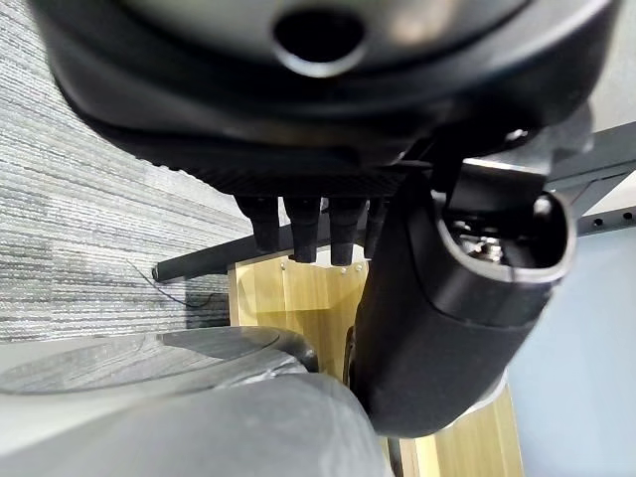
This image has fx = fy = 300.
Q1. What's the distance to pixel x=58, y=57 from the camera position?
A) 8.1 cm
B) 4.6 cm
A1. B

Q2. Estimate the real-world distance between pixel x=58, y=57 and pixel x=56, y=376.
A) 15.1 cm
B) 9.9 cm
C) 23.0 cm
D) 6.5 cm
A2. A

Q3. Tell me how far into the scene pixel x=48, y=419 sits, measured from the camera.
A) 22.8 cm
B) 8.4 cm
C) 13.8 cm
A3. B

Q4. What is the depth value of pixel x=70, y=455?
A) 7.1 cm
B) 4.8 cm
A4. A

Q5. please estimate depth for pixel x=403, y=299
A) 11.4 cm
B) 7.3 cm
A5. B

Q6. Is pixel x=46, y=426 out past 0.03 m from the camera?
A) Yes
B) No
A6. A

